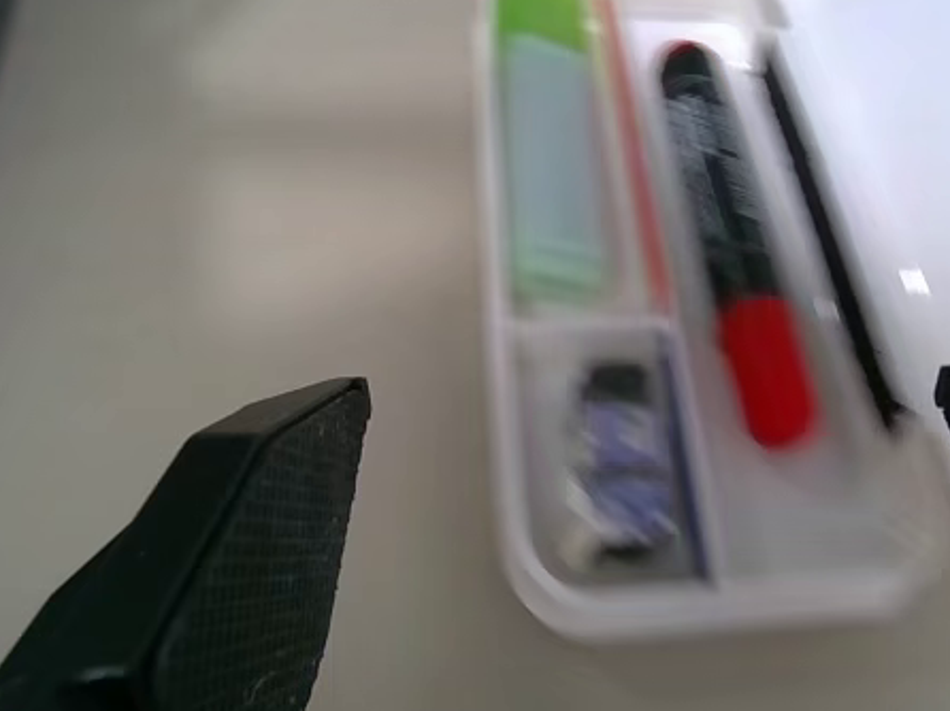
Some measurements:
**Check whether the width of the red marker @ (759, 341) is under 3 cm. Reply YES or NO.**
YES.

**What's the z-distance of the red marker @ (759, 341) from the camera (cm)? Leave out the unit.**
20.2

